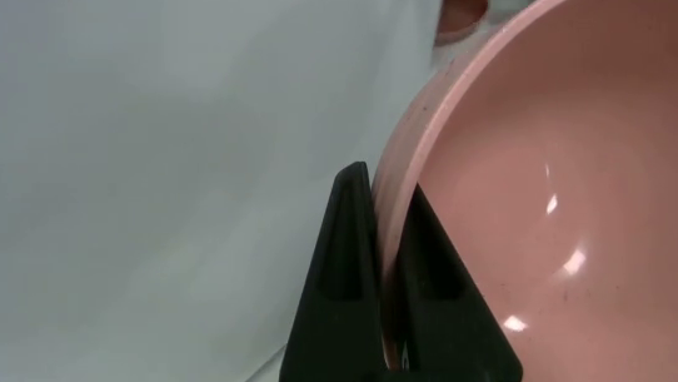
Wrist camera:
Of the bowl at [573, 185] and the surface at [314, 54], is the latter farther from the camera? yes
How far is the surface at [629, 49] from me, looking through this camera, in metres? 0.134m.
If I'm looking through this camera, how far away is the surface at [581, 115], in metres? About 0.157m from the camera.
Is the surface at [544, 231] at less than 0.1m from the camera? no
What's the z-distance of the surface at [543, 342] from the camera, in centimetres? Around 16.7cm.
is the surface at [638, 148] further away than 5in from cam yes
